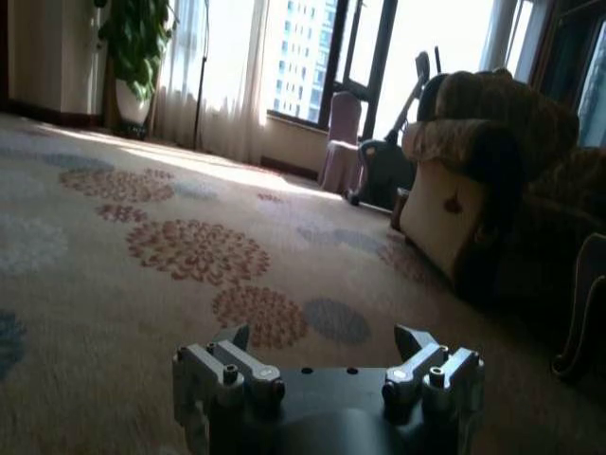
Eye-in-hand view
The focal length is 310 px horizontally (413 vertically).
Not the pixel distance, the real one: how far is the point at (x=292, y=20) from the point at (x=268, y=347)?
A) 1.1 metres
B) 3.7 metres
C) 2.0 metres
D) 0.6 metres
Answer:
B)
I want to know how far the point at (x=268, y=347) is from the camera.
A) 1.5 metres
B) 0.8 metres
Answer:
B)
checking depth order, the point at (x=66, y=21) or the point at (x=226, y=108) nearer the camera?
A) the point at (x=226, y=108)
B) the point at (x=66, y=21)
Answer:
B)
I want to know how far the point at (x=427, y=310) is from the camera.
A) 1.3 metres
B) 2.3 metres
C) 4.2 metres
Answer:
A)
How far does the point at (x=459, y=81) sit from the point at (x=69, y=90)?
A) 3.3 metres
B) 2.4 metres
Answer:
A)
